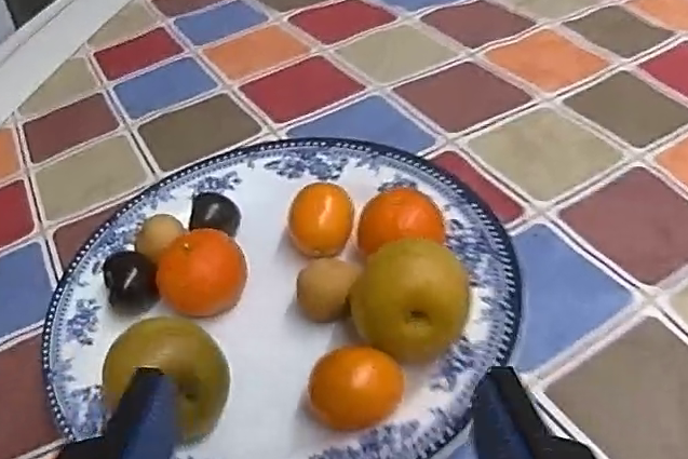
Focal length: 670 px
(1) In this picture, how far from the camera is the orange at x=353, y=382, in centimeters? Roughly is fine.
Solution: roughly 23 cm
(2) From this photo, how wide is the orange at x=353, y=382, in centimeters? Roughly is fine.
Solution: roughly 3 cm
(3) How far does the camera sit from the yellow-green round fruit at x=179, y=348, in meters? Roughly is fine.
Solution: roughly 0.23 m
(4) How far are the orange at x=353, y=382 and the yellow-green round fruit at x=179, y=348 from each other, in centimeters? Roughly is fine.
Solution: roughly 6 cm
